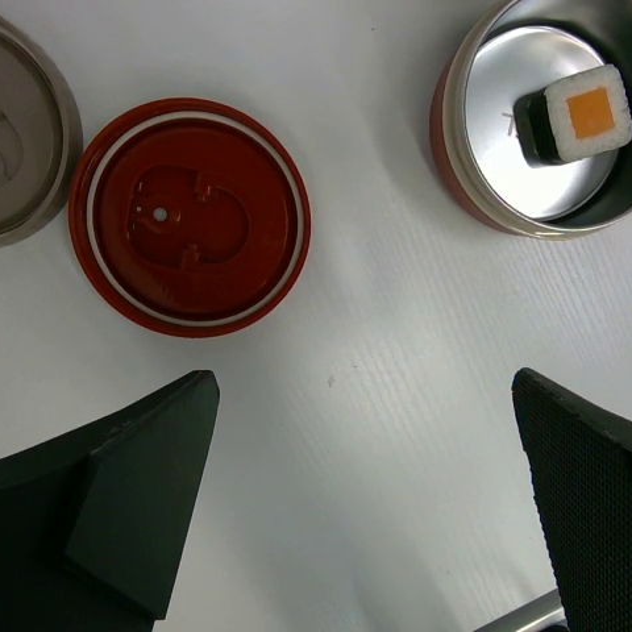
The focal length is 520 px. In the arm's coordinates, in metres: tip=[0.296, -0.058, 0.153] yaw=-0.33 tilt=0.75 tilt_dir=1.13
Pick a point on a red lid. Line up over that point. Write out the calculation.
Red lid: pixel (190, 229)
Spot straight below the gripper: (337, 320)
Offset right in the picture ≈ -0.076 m
Offset up in the picture ≈ 0.050 m
Picture right, in the arm's axes = (cos(yaw), sin(yaw)) = (cos(-0.33), sin(-0.33)) = (0.946, -0.324)
Picture up, in the arm's axes = (-sin(yaw), cos(yaw)) = (0.324, 0.946)
Move = offset right × picture right + offset up × picture up = -0.076 × (0.946, -0.324) + 0.050 × (0.324, 0.946) = (-0.056, 0.072) m
Goal = tip + move = (0.296, -0.058) + (-0.056, 0.072) = (0.240, 0.014) m
Distance to move = √((-0.056)² + 0.072²) = 0.091 m
Lined up already (within 0.02 m)? 0.091 ≥ 0.02, so no
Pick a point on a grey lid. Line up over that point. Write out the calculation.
Grey lid: pixel (5, 145)
Spot straight below the gripper: (337, 320)
Offset right in the picture ≈ -0.163 m
Offset up in the picture ≈ 0.091 m
Picture right, in the arm's axes = (cos(yaw), sin(yaw)) = (cos(-0.33), sin(-0.33)) = (0.946, -0.324)
Picture up, in the arm's axes = (-sin(yaw), cos(yaw)) = (0.324, 0.946)
Move = offset right × picture right + offset up × picture up = -0.163 × (0.946, -0.324) + 0.091 × (0.324, 0.946) = (-0.125, 0.139) m
Goal = tip + move = (0.296, -0.058) + (-0.125, 0.139) = (0.171, 0.081) m
Distance to move = √((-0.125)² + 0.139²) = 0.187 m
Lined up already (within 0.02 m)? 0.187 ≥ 0.02, so no
